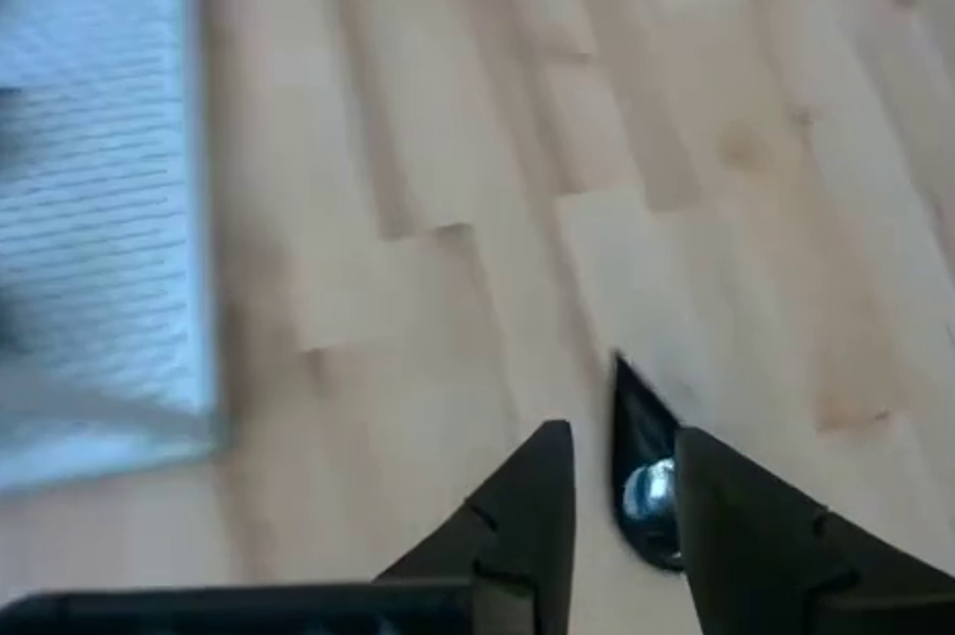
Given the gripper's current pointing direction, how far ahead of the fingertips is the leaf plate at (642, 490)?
Around 15.2 cm to go.
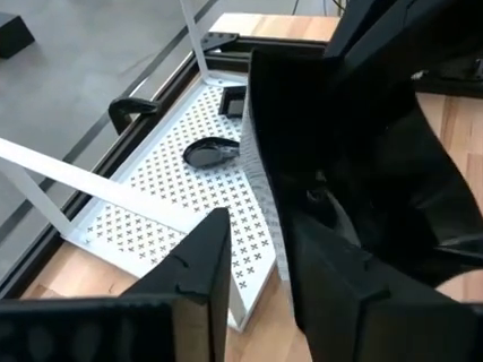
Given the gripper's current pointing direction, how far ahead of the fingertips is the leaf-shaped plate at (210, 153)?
Around 33.1 cm to go.
